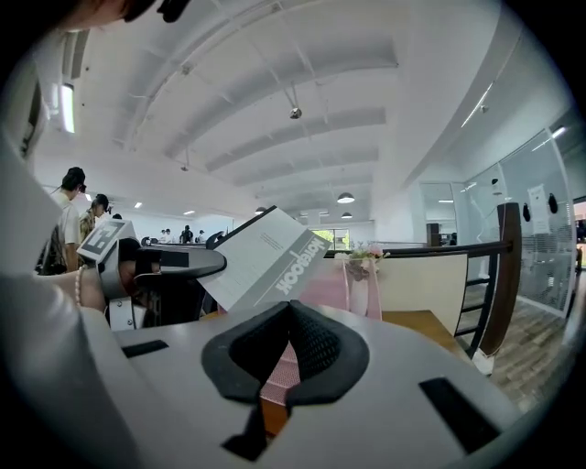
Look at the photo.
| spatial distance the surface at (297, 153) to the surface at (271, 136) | 0.91 m |
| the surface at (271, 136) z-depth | 3.06 m |
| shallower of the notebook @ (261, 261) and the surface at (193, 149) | the notebook @ (261, 261) |
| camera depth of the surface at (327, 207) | 6.60 m |
